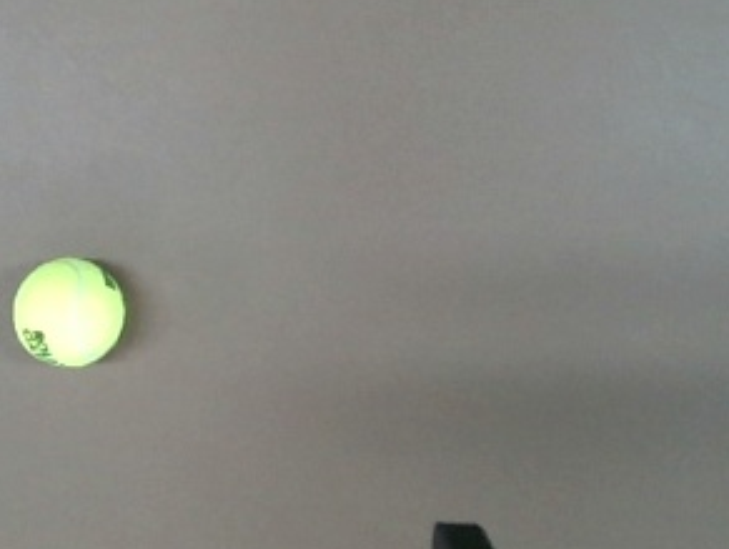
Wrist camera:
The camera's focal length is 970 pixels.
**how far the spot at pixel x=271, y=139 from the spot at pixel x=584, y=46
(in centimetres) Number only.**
20.9

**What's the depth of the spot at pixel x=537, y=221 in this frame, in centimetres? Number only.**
65.2

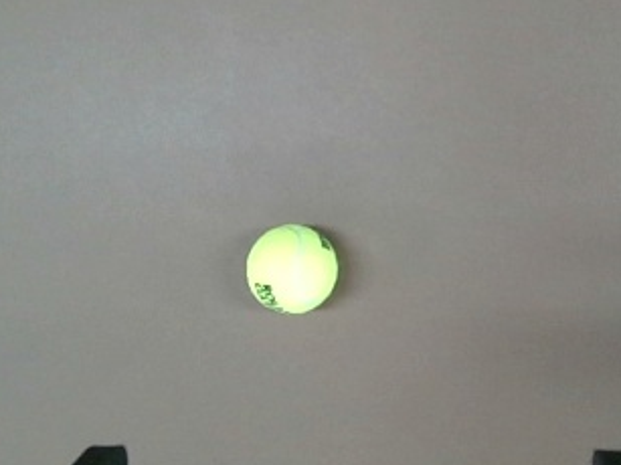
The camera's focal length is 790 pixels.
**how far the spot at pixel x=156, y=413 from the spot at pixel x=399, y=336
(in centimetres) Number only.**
21.3

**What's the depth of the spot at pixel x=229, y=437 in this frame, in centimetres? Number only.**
67.0

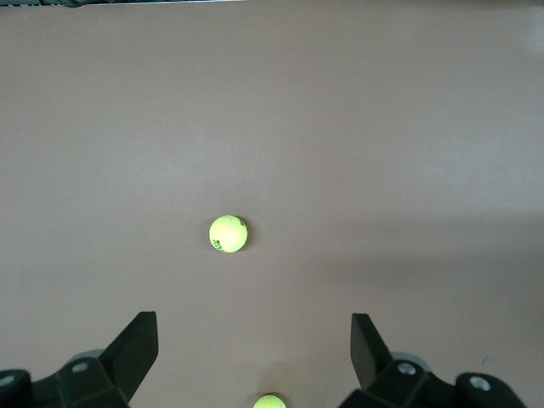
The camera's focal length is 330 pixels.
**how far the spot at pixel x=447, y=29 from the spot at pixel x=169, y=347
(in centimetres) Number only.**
81.0

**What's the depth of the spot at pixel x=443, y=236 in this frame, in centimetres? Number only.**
62.1

